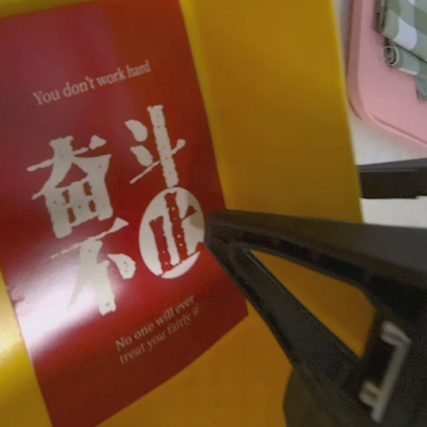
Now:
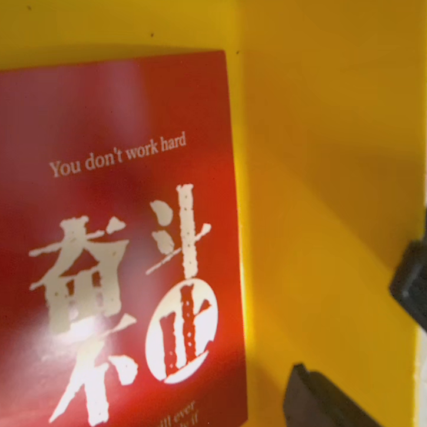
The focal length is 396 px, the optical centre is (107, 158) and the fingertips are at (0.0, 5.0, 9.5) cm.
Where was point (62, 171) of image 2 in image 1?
[44, 99]
